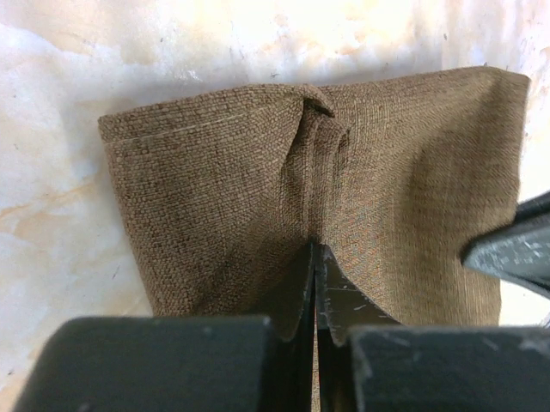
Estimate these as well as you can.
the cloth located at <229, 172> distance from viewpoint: 11.5 centimetres
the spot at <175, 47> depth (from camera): 11.0 centimetres
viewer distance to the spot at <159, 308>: 11.8 centimetres
